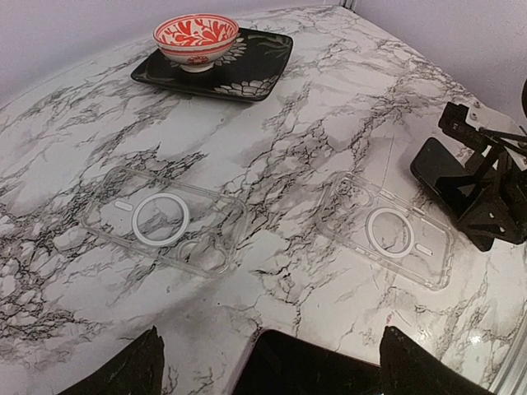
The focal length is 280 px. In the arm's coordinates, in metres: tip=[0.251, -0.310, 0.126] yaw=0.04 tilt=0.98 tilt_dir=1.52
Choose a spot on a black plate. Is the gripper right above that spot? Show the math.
Black plate: pixel (245, 74)
Going straight down, the gripper lands at: (253, 351)
Error right in the picture ≈ -0.016 m
Error up in the picture ≈ 0.334 m
Picture right, in the arm's axes = (cos(yaw), sin(yaw)) = (cos(0.04), sin(0.04)) = (0.999, 0.040)
Picture up, in the arm's axes = (-sin(yaw), cos(yaw)) = (-0.040, 0.999)
Move = error right × picture right + error up × picture up = -0.016 × (0.999, 0.040) + 0.334 × (-0.040, 0.999) = (-0.029, 0.333) m
New position = tip + move = (0.251, -0.310) + (-0.029, 0.333) = (0.222, 0.023) m
Distance to move = √((-0.029)² + 0.333²) = 0.334 m
Lined up (within 0.02 m)? 0.334 ≥ 0.02, so no
